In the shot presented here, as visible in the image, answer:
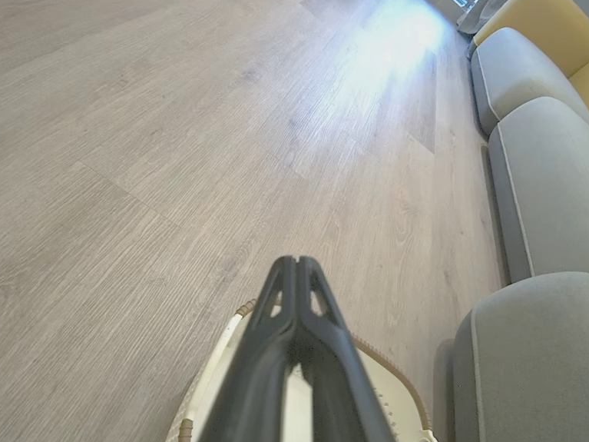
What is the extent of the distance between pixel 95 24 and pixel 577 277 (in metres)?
1.055

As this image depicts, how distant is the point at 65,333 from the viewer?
457mm

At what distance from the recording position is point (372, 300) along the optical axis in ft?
2.539

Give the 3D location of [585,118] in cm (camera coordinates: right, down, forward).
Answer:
(133.9, -47.2, 165.2)

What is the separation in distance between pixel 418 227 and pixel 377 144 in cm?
31.0

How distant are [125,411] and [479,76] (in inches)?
95.40

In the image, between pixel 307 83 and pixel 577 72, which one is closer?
pixel 307 83

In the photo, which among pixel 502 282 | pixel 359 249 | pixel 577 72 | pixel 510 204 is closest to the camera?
pixel 359 249

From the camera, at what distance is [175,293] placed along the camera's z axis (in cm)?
55.9

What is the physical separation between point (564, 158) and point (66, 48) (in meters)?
1.408

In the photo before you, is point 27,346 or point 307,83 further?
point 307,83

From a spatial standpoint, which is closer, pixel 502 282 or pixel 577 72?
pixel 502 282

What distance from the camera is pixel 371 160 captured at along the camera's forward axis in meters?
1.098

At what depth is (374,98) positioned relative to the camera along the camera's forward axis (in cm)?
136.6

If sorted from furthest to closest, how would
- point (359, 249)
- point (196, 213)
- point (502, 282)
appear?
1. point (502, 282)
2. point (359, 249)
3. point (196, 213)

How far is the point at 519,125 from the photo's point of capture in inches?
59.51

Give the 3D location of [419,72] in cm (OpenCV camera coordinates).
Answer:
(62.4, -74.5, 185.1)

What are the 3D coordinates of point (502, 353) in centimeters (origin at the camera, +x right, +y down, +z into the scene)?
(35.0, 22.4, 61.4)

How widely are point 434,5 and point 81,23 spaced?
3.262 meters

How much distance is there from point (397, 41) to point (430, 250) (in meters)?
1.411

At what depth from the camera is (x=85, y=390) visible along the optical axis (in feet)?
1.429

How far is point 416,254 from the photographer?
0.955 meters

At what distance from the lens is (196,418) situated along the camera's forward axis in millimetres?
351
